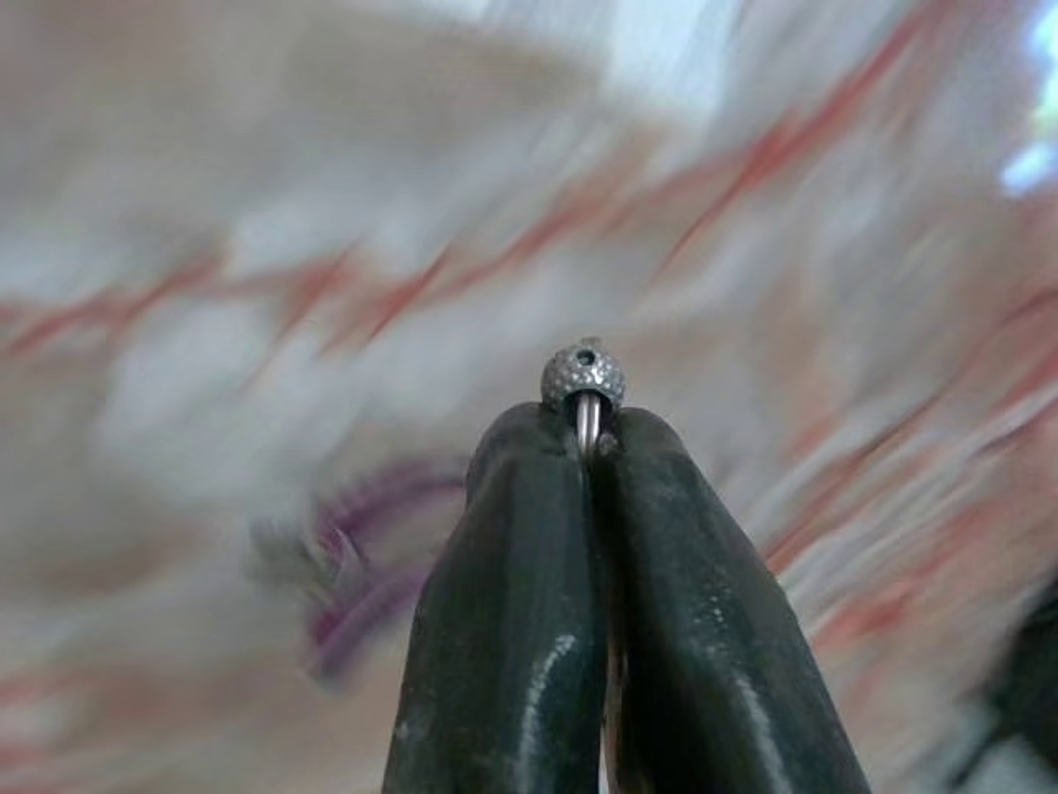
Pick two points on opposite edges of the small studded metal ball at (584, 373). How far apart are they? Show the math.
True size ≈ 1.1 cm
Endpoints: (542, 375), (621, 373)
Size in the image = √((621 − 542)² + (375 − 373)²) = 79 px
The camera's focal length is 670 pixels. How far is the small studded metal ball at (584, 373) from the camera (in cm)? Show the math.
Distance = focal length × true size ÷ size in the image = 670 × 1.1 ÷ 79 = 9.3 cm
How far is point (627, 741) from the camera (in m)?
0.060
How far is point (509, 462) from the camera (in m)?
0.074
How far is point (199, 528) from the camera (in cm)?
16.2
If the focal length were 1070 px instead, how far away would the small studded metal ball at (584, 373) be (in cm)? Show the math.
Distance = focal length × true size ÷ size in the image = 1070 × 1.1 ÷ 79 = 14.9 cm
